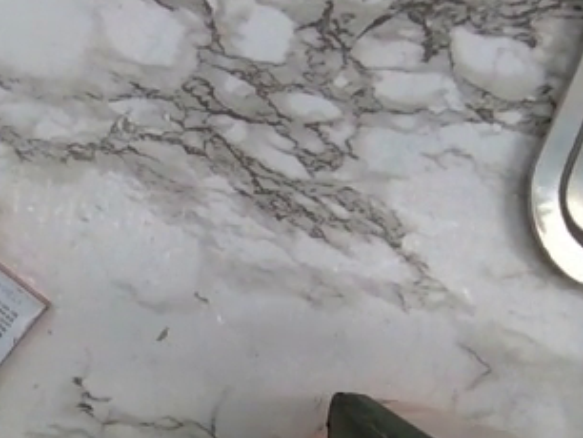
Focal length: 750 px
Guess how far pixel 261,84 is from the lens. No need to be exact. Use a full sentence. From the viewpoint of this photo, pixel 261,84 is 29cm away.
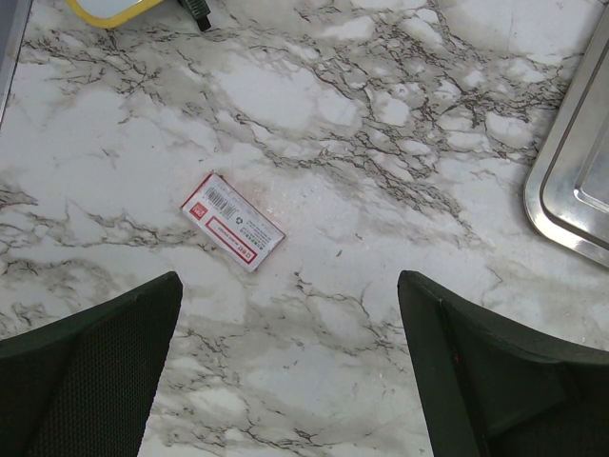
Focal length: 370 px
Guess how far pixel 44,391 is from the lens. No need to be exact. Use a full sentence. From the viewpoint of this photo, pixel 44,391 is 7cm away.
